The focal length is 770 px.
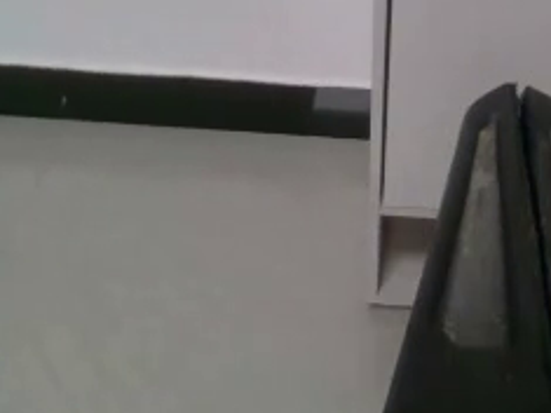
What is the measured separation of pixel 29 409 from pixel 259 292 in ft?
0.652

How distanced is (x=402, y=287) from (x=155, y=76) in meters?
0.345

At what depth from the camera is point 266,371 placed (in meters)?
0.663

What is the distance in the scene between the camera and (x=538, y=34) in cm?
47.1

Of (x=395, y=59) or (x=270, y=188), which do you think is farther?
(x=270, y=188)

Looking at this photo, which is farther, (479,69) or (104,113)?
(104,113)

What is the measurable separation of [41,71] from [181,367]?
360 millimetres

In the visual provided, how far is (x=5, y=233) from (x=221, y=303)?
220mm

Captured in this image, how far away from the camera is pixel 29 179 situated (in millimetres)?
823

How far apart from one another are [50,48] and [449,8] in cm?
49.7

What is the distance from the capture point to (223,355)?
677 millimetres

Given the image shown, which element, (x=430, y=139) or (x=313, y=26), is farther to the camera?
(x=313, y=26)

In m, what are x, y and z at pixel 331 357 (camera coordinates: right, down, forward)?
(0.050, 0.129, 0.667)

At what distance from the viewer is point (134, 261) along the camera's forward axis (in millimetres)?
750

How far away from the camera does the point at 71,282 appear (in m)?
0.738

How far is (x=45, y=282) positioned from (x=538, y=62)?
480mm

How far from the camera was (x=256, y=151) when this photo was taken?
0.823m

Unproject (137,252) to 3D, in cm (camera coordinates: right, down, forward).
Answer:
(-12.3, 4.1, 75.5)

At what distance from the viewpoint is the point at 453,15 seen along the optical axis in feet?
1.543

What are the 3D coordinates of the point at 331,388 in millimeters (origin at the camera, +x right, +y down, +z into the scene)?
(48, 151, 648)

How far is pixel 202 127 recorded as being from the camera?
85.4 cm
